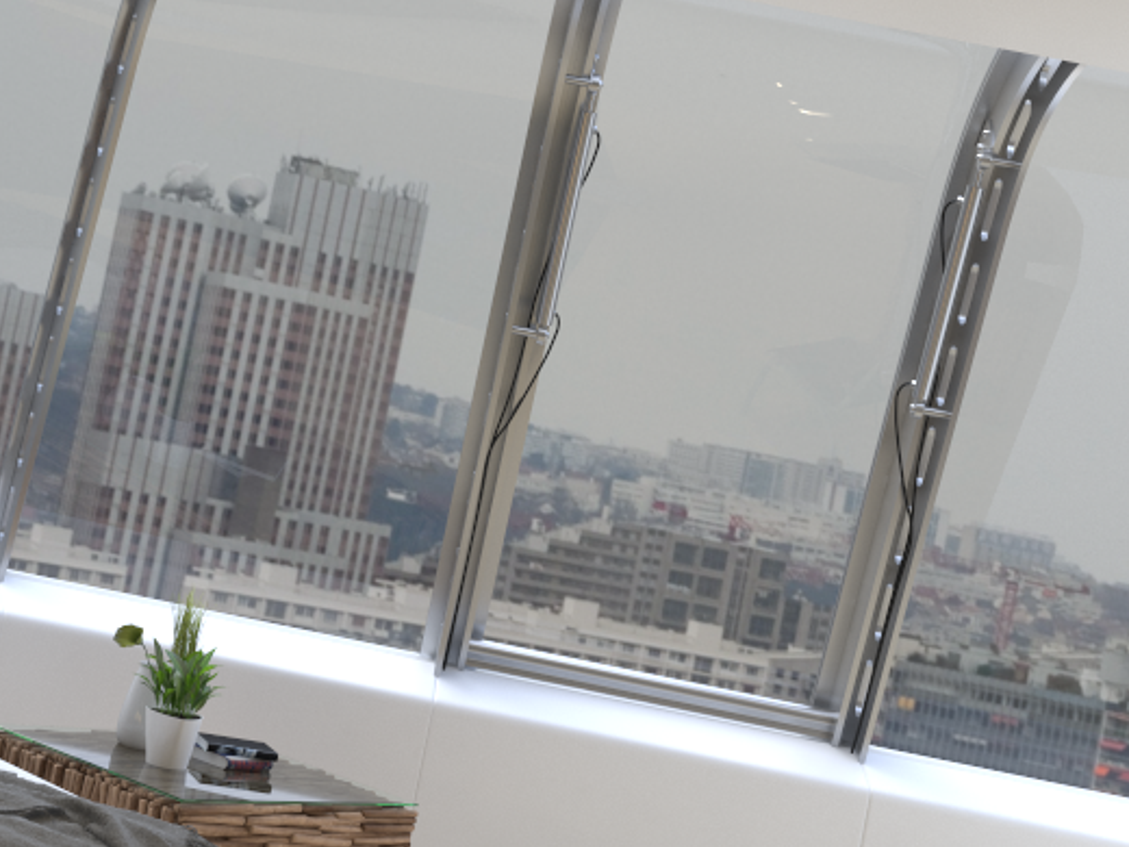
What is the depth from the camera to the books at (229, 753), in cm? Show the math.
Edges: (193, 747), (276, 761)
Physical span parallel to the image plane ≈ 25.3 cm
Span in the image = √((276 − 193)² + (761 − 747)²) = 84 px
Focal length ≈ 1930 px
Depth = focal length × physical span ÷ span in the image = 1930 × 25.3 ÷ 84 = 581.3 cm
